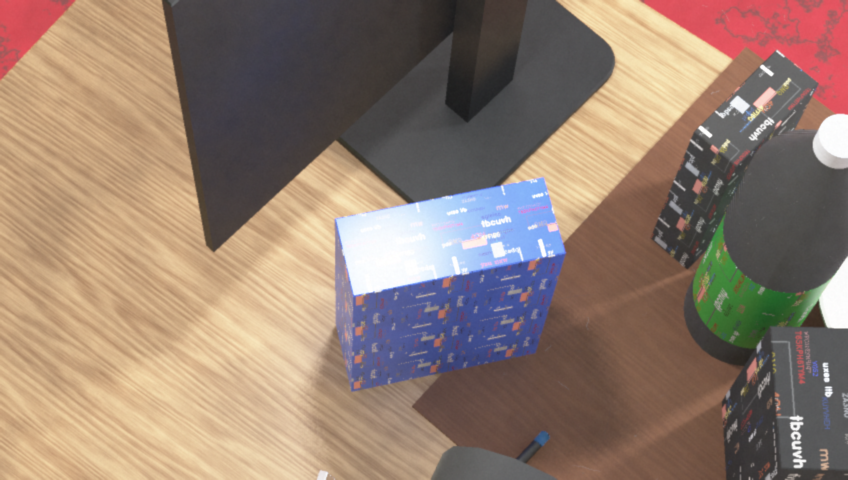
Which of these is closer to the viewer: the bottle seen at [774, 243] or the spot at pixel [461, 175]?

the bottle seen at [774, 243]

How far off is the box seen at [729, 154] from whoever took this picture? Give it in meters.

1.23 meters

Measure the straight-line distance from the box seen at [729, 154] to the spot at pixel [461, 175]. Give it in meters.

0.26 meters

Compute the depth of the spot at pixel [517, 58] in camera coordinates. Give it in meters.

1.46 meters

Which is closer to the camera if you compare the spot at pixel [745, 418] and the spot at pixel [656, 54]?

the spot at pixel [745, 418]

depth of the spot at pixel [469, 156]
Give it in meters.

1.42 meters

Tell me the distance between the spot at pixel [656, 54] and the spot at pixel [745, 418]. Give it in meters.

0.35 meters

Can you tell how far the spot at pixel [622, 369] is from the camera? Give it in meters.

1.36 meters

